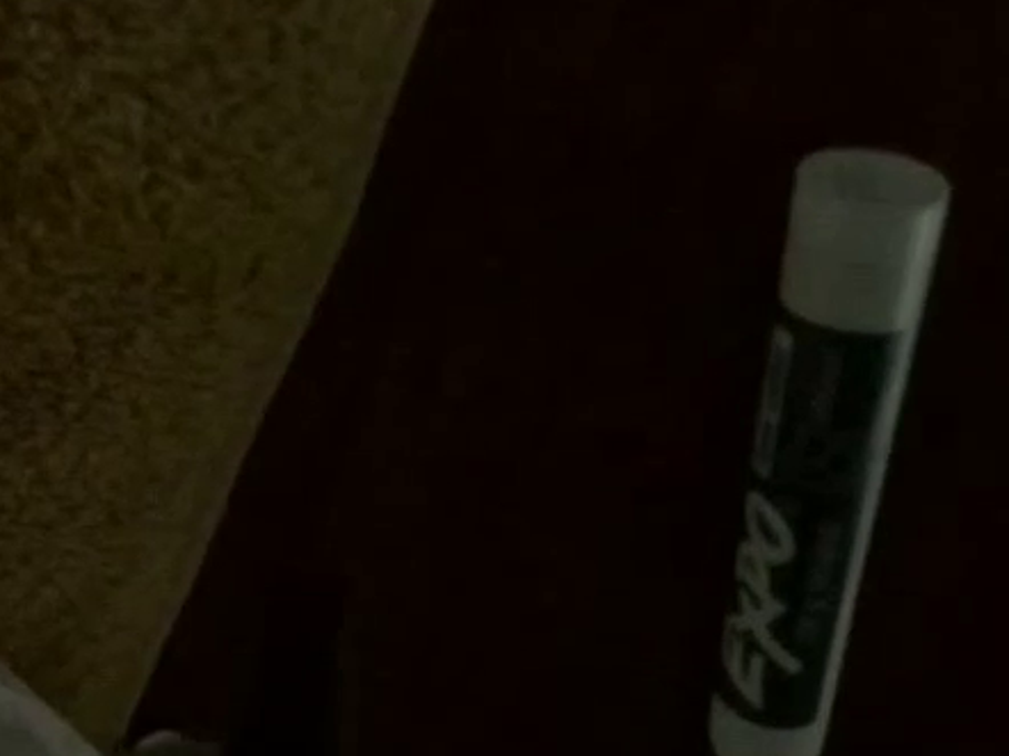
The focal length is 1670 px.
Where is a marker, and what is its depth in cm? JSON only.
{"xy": [827, 510], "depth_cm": 21.5}
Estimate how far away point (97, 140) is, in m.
0.190
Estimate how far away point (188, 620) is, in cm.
23.7
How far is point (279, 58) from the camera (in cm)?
19.0
